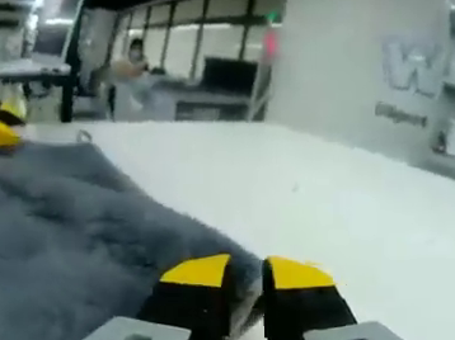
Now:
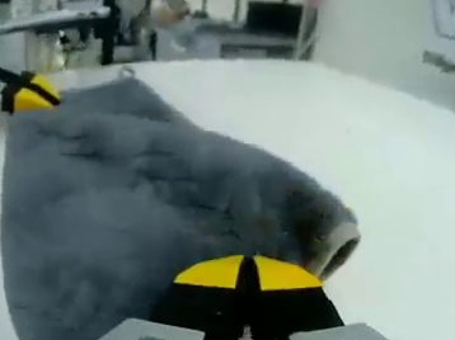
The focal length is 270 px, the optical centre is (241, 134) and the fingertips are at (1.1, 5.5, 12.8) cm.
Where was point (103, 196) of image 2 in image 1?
[65, 254]
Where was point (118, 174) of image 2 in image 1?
[76, 238]
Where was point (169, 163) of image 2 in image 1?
[121, 228]
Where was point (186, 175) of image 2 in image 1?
[135, 239]
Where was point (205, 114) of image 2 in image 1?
[154, 180]
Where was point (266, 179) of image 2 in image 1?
[194, 246]
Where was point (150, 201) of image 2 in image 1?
[105, 260]
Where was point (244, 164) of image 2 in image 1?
[182, 232]
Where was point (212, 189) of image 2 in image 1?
[154, 251]
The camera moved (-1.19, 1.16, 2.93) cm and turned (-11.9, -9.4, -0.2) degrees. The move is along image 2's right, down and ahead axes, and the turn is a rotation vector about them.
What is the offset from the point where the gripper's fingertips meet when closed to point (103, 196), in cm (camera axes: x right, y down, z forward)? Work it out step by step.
Same point in image 1: (65, 254)
Lens distortion: too large to triangulate
Estimated depth ≈ 13.6 cm
Right of the camera ≈ -7.8 cm
Down from the camera ≈ 3.5 cm
Offset = (right, down, depth) - fingertips = (-7.8, 3.5, 13.6) - (1.1, 5.5, 12.8) = (-8.9, -2.0, 0.8) cm
If I closed now, would that point be between the fingertips? no
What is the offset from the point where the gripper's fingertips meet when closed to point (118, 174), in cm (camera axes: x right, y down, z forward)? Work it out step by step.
Same point in image 1: (76, 238)
Lens distortion: too large to triangulate
Estimated depth ≈ 15.5 cm
Right of the camera ≈ -7.7 cm
Down from the camera ≈ 2.5 cm
Offset = (right, down, depth) - fingertips = (-7.7, 2.5, 15.5) - (1.1, 5.5, 12.8) = (-8.8, -3.0, 2.7) cm
If I closed now, would that point be between the fingertips? no
